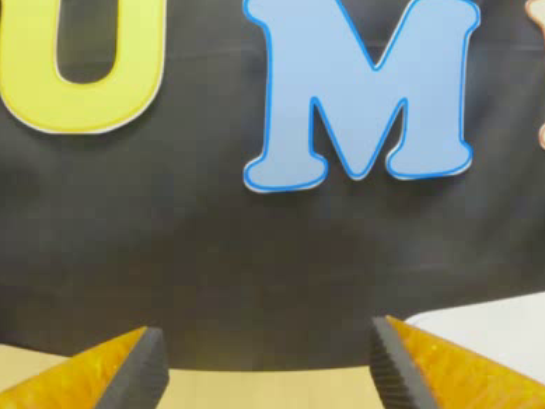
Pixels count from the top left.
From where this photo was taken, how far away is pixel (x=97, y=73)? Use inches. 24.6
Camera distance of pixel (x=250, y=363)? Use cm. 75.8
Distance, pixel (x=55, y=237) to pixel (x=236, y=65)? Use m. 0.432
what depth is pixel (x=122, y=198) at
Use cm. 67.1
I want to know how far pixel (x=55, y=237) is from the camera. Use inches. 26.8
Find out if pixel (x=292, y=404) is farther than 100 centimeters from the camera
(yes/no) No
